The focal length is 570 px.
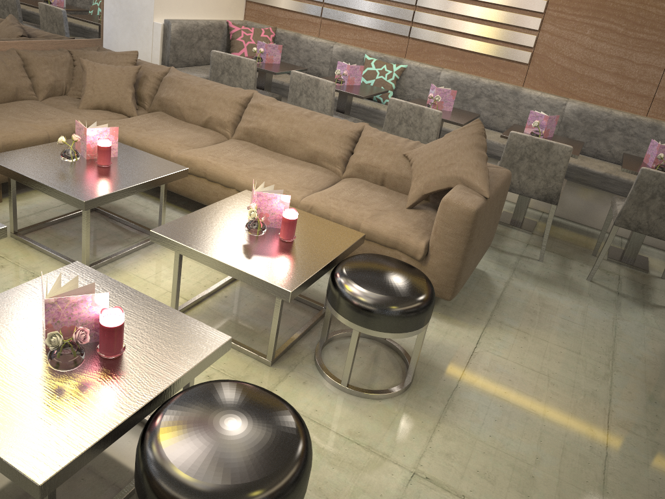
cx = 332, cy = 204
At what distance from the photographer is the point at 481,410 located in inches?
88.4

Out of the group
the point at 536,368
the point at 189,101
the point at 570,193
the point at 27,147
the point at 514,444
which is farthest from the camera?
the point at 570,193

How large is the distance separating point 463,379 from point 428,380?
0.16 metres

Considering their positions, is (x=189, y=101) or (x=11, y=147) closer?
(x=11, y=147)

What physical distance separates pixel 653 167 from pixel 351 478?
2975 mm

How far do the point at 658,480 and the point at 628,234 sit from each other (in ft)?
8.56

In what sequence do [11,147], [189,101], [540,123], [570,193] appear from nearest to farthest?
1. [11,147]
2. [189,101]
3. [540,123]
4. [570,193]

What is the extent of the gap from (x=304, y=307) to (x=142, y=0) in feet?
10.9

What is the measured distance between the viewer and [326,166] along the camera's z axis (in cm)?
336

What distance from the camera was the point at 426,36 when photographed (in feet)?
16.6

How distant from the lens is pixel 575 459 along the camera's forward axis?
6.85 ft

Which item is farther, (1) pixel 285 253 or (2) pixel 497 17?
(2) pixel 497 17

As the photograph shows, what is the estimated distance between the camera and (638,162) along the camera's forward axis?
3.78m

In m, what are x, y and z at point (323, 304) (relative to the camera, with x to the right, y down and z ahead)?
(-0.04, 0.47, 2.71)

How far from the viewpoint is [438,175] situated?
9.45 feet

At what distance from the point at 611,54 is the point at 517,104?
779 millimetres

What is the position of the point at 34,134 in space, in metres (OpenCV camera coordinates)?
(-1.63, -0.38, 3.14)

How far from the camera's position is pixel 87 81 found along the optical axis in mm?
3618

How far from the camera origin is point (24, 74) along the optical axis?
3565mm

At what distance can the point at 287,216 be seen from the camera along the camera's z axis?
2.34 meters

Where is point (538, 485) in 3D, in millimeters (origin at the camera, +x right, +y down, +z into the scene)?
(696, 953, 1945)

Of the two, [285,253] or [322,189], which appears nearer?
[285,253]

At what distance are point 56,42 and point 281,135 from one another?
189 cm
